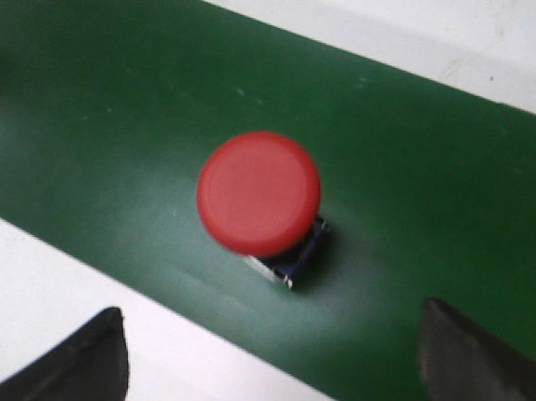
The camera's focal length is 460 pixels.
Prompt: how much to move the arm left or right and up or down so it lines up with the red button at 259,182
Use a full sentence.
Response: Lining the jaws up with the red button at 259,182 requires a translation of 0.006 meters left and 0.036 meters up.

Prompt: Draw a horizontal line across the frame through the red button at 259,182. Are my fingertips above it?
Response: No.

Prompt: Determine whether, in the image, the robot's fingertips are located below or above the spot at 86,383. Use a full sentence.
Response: In the image, the robot's fingertips are above the spot at 86,383.

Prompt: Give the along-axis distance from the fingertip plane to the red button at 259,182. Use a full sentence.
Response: The along-axis distance from the fingertips to the red button at 259,182 works out to 0.020 meters.

